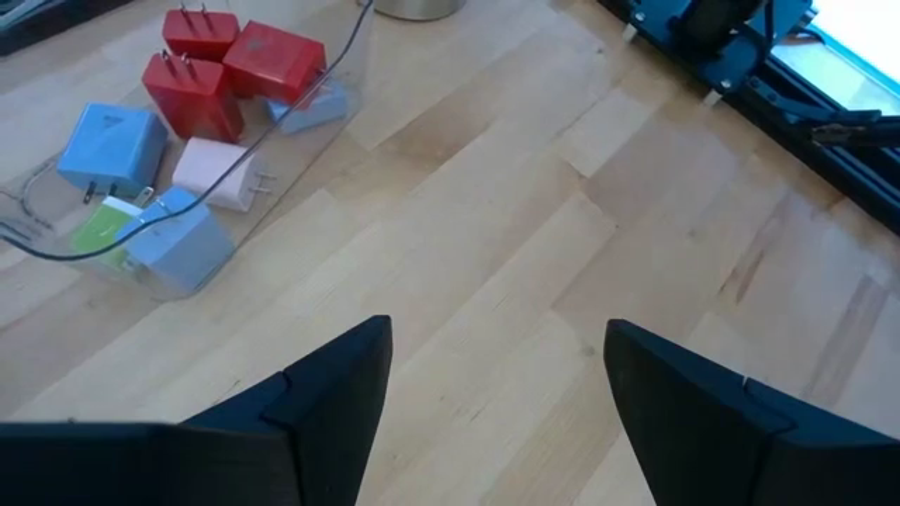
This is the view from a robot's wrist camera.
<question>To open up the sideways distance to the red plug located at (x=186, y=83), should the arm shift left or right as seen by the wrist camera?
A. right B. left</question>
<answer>A. right</answer>
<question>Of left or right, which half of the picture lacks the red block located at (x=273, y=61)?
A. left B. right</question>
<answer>B. right</answer>
